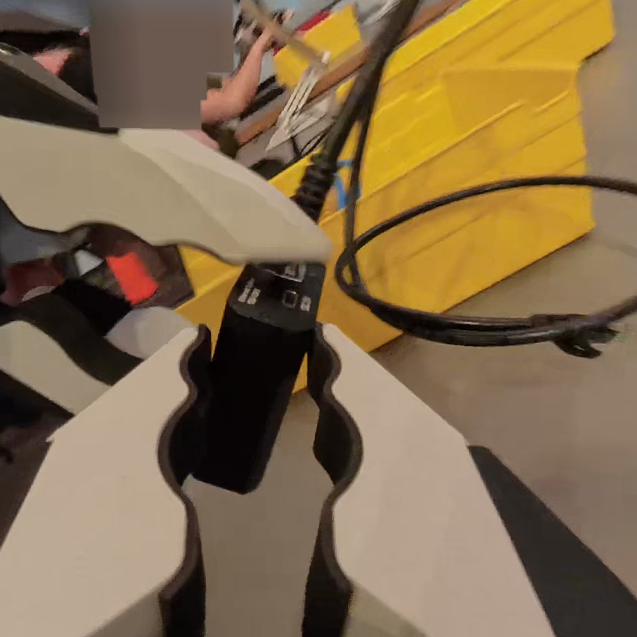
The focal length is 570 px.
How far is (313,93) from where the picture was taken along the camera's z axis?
177.7cm

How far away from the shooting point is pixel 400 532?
77 millimetres

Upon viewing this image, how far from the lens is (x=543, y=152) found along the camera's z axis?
0.36 metres

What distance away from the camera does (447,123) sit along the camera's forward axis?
54.6cm

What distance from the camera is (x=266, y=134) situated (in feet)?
5.62

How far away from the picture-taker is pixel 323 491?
1.017ft

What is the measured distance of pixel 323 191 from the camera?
15.2 centimetres

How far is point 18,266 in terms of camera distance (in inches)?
7.35
